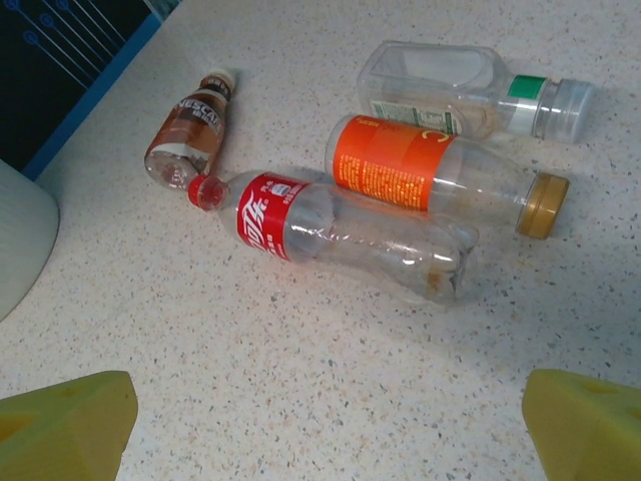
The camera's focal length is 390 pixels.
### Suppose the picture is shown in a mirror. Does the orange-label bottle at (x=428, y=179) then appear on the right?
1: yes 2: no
2

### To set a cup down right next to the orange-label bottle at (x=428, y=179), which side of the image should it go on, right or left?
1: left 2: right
2

